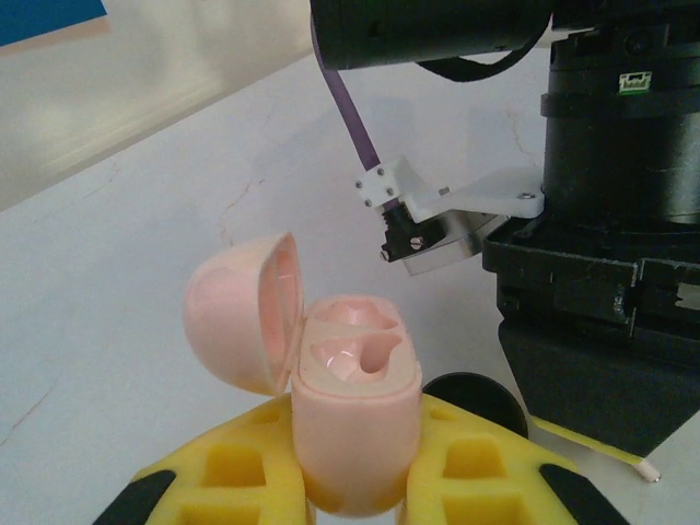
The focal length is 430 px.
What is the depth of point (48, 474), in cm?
20.7
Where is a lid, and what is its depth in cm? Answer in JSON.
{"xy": [236, 318], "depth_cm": 6.3}
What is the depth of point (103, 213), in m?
0.40
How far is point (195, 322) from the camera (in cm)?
6.6
